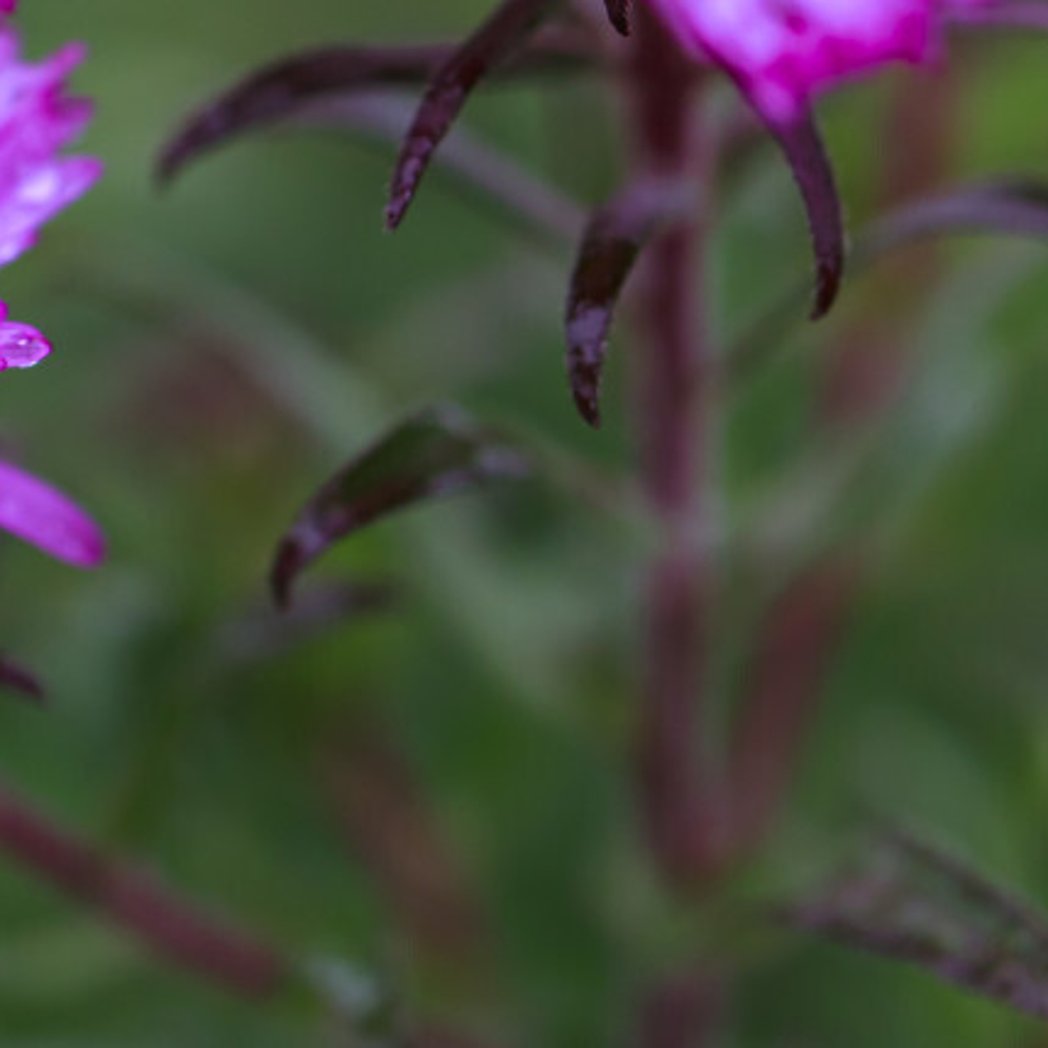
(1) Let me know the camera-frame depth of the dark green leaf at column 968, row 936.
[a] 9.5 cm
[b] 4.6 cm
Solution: a
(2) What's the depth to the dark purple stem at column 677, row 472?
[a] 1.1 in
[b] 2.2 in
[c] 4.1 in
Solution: c
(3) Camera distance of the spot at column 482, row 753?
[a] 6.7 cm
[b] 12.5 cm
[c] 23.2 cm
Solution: b
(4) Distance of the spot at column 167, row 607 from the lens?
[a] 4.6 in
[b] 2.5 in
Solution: a
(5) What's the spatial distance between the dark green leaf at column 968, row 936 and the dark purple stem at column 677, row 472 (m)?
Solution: 0.015 m.
